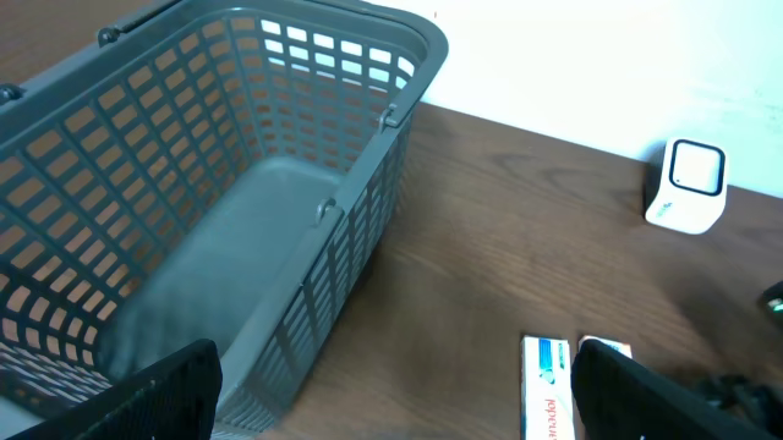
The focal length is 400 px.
Input: What is the projected distance from the fingertips to the box at <547, 407> along the approach direction? Roughly is fine.
Output: 9 inches
Input: How much up or down, in end-effector terms, separates the jaws' aim from the box at <547, 407>? Roughly is fine.
Output: down: 11 inches
Input: How far left or right of the fingertips is the box at <547, 407>? Roughly is fine.
Output: right: 6 inches
